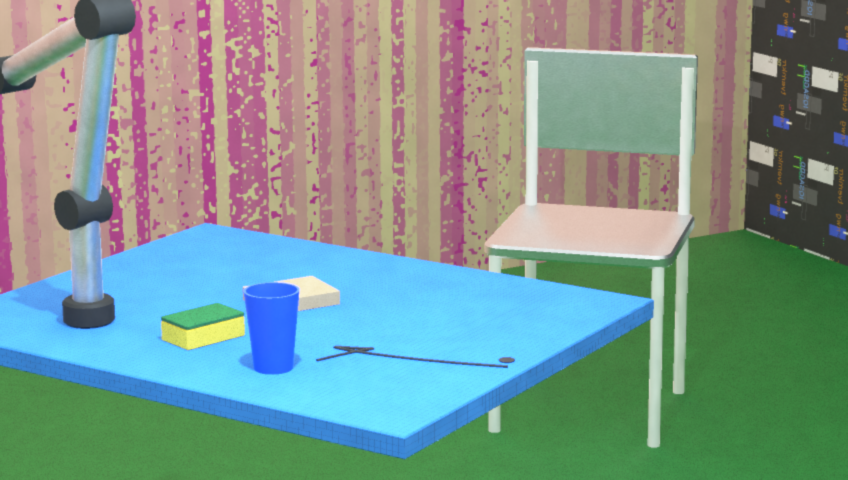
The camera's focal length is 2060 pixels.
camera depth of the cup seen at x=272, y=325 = 2.69 m
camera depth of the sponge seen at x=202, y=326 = 2.82 m
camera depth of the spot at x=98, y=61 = 2.78 m
